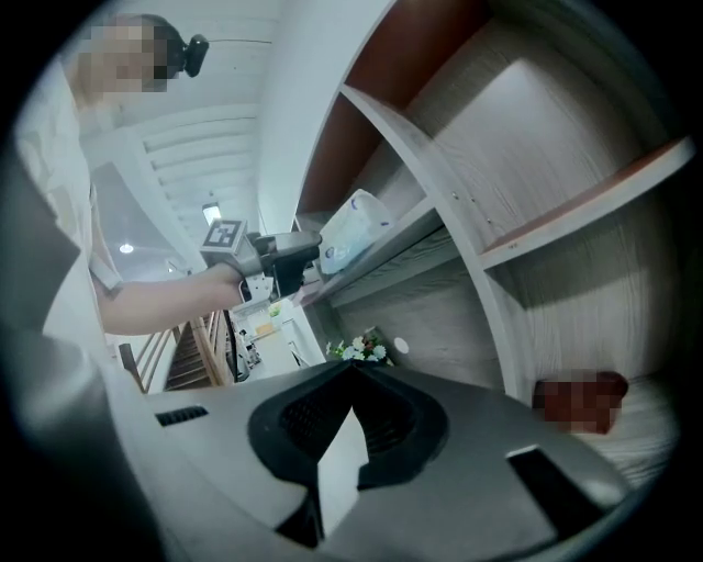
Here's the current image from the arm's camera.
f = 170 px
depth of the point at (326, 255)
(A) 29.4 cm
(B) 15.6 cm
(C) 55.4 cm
A
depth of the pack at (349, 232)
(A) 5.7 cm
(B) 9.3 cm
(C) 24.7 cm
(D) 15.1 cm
C
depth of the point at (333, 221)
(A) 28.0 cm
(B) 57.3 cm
A
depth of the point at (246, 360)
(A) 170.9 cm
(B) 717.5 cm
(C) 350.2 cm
C
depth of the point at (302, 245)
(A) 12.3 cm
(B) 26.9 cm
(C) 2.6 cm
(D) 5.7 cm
B
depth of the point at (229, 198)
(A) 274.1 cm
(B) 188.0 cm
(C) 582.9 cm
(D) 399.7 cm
B
